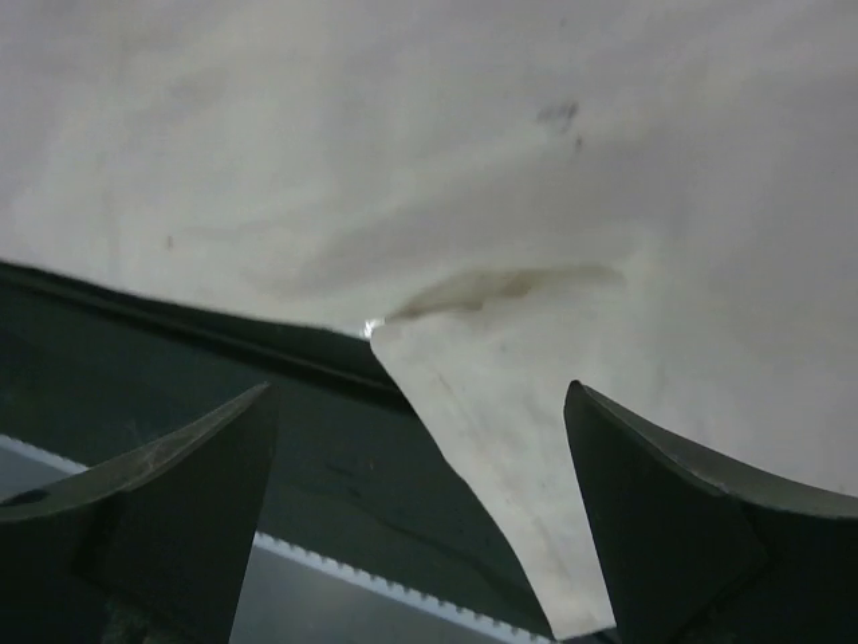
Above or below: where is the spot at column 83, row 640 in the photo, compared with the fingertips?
below
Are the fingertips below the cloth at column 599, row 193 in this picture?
yes
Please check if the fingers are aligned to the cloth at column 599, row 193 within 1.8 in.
no
